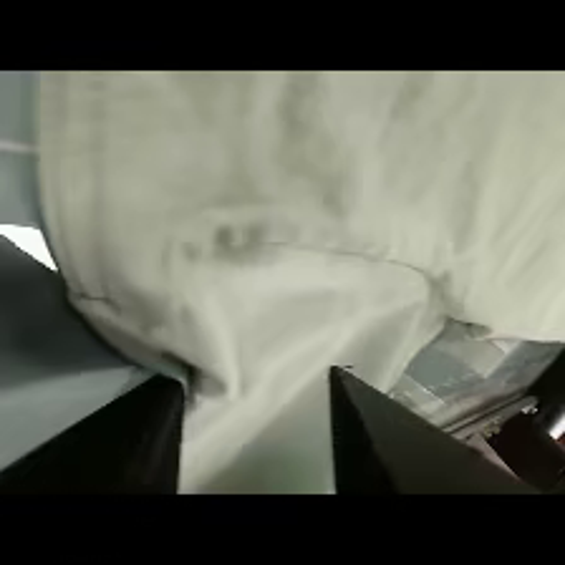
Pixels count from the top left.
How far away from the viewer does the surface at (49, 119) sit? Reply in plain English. Its depth is about 0.103 metres.
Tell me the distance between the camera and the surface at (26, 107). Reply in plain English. The camera is 0.099 metres from the surface at (26, 107).
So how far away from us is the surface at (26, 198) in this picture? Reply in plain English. About 0.109 metres.
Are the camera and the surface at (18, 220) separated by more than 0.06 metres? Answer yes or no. Yes
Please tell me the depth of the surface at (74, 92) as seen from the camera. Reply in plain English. That's 0.102 metres.
